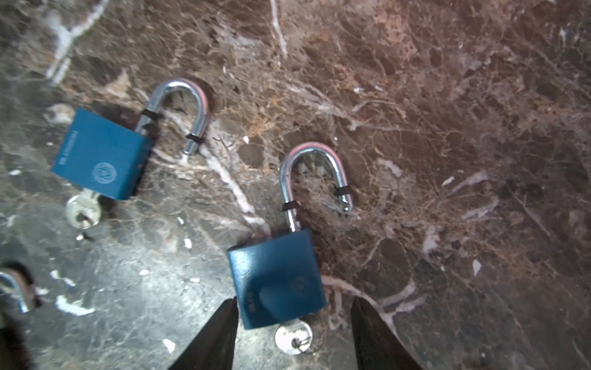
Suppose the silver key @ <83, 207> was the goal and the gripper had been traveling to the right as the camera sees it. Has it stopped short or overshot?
overshot
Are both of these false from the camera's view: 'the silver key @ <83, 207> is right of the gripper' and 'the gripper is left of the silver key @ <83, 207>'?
yes
